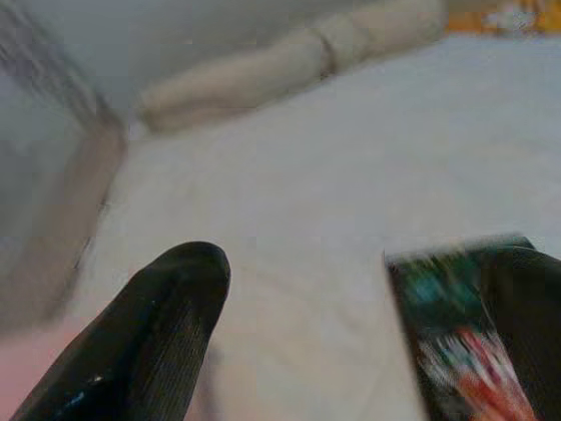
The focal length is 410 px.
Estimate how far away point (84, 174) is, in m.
0.810
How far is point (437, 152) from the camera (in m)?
0.607
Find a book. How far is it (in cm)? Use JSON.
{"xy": [482, 416], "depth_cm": 27.6}
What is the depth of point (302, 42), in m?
0.992
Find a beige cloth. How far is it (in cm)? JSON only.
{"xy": [218, 89], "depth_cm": 93.1}
